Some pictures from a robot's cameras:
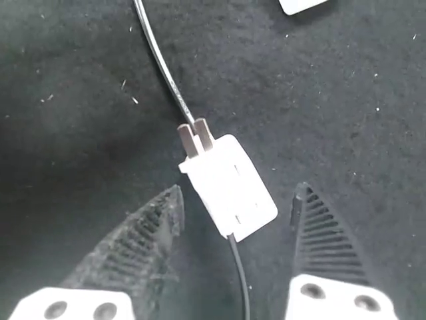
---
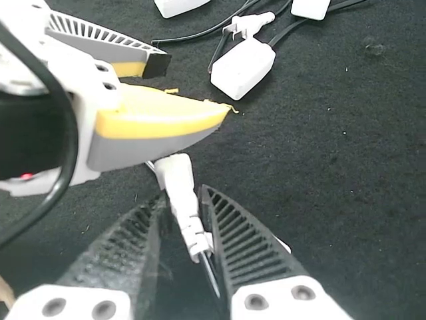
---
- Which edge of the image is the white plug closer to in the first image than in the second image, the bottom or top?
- bottom
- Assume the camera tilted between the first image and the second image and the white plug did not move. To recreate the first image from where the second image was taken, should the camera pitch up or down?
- up
